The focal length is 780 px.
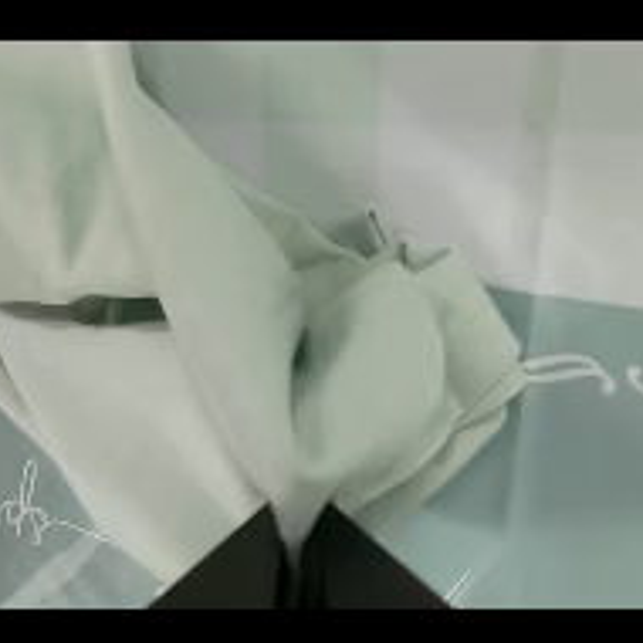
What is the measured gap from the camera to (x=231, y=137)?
234mm

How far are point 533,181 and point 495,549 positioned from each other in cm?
10.5

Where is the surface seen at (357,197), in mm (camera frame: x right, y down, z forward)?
(10, -34, 219)

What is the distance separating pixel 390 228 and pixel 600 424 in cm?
7.5

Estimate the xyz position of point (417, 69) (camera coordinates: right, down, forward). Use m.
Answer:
(0.024, -0.064, 0.203)

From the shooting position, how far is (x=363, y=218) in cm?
21.8

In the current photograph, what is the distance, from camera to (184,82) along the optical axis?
23.8cm

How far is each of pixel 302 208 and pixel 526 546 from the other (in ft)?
0.378

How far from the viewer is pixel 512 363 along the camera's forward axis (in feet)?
0.673

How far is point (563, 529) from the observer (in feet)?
0.692

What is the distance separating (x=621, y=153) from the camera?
18.2cm

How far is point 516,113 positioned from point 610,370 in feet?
0.220

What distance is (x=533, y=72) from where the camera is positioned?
188 millimetres

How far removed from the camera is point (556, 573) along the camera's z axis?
21.5 cm

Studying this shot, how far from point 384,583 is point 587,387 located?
87 millimetres

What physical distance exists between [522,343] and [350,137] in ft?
0.239

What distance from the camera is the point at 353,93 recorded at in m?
0.214

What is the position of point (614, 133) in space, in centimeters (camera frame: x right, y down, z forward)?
(6.6, -4.2, 18.2)
